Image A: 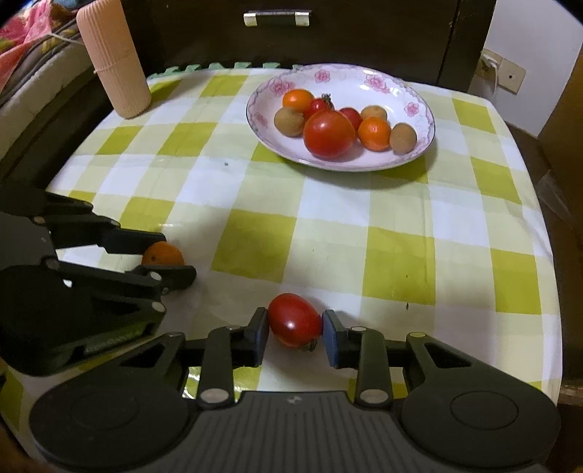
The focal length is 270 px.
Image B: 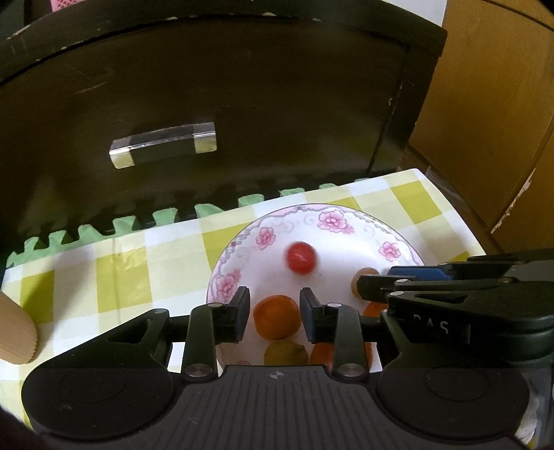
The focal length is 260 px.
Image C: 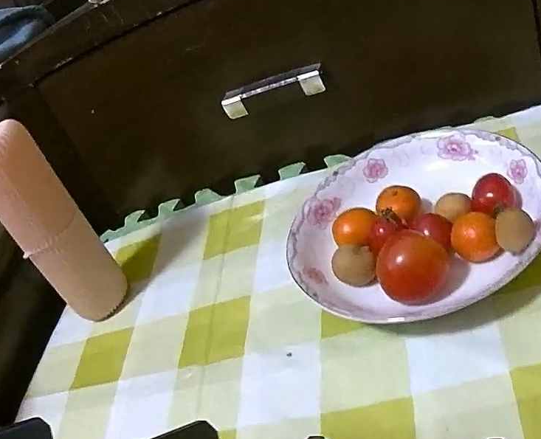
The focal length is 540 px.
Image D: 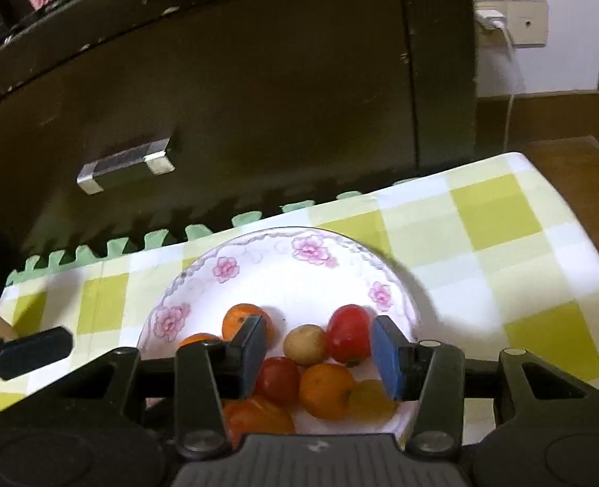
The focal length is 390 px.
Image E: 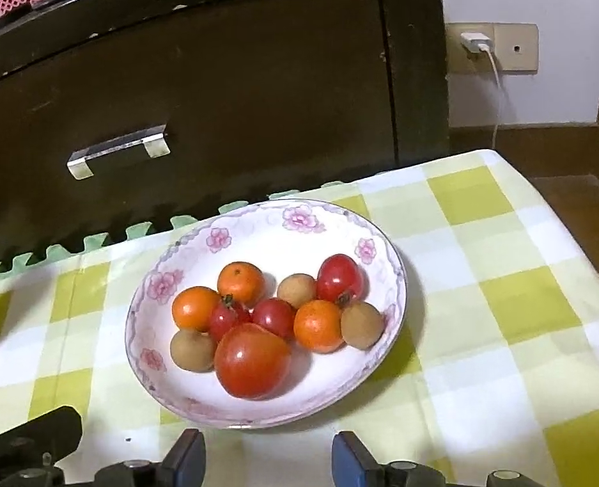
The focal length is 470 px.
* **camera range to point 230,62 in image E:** 34.4 centimetres.
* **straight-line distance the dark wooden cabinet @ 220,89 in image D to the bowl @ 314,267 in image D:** 13.8 centimetres.
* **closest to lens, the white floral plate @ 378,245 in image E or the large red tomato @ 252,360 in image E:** The large red tomato.
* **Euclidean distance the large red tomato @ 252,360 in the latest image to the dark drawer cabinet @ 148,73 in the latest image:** 23.5 centimetres.
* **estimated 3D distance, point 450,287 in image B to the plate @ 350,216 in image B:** 13.5 centimetres.
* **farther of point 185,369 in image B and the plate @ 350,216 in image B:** The plate @ 350,216 in image B.
